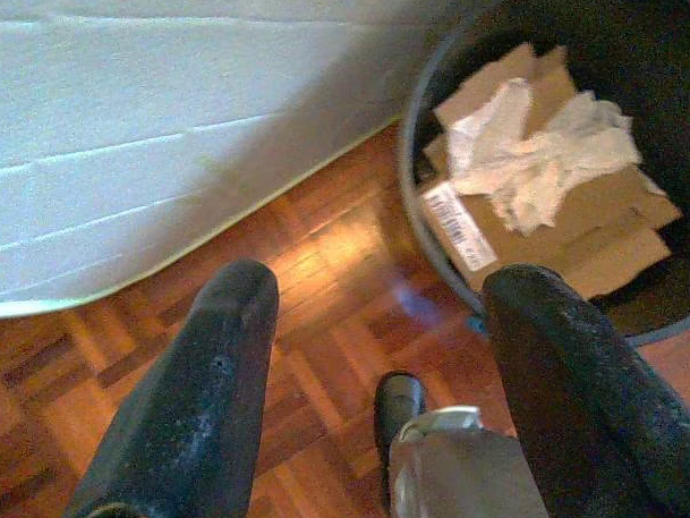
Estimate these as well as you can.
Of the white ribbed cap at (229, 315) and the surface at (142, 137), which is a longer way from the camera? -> I don't see the white ribbed cap anywhere in the frame.
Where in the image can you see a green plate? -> I'd need a view that shows the green plate, and this one doesn't.
Give a pixel on the brown wooden floor, and its distance along the optical axis in millimetres. -> (324, 317), 642 millimetres
